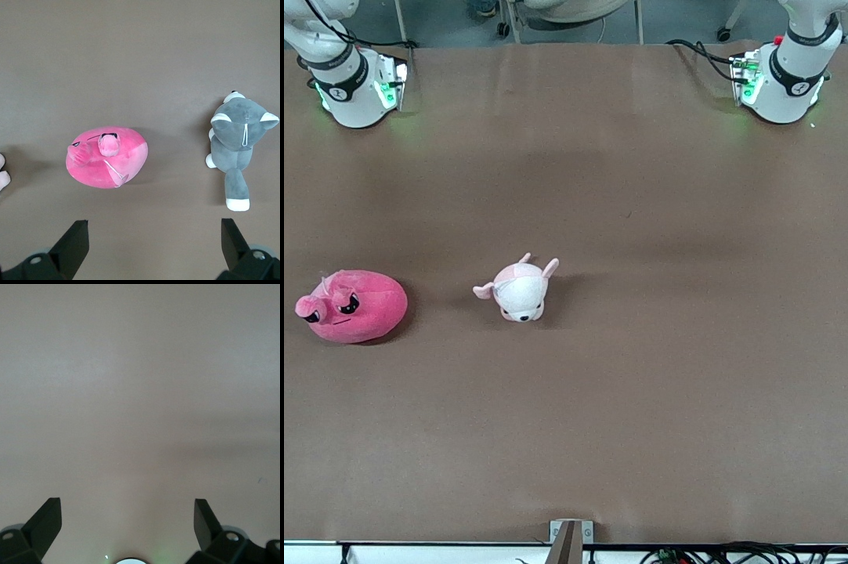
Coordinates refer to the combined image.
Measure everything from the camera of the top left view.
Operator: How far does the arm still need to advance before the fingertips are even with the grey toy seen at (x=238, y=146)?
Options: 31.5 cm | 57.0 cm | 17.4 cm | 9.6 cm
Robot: 31.5 cm
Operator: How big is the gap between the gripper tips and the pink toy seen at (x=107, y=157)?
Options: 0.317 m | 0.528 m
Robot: 0.317 m
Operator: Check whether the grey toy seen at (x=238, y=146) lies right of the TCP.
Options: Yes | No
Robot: Yes
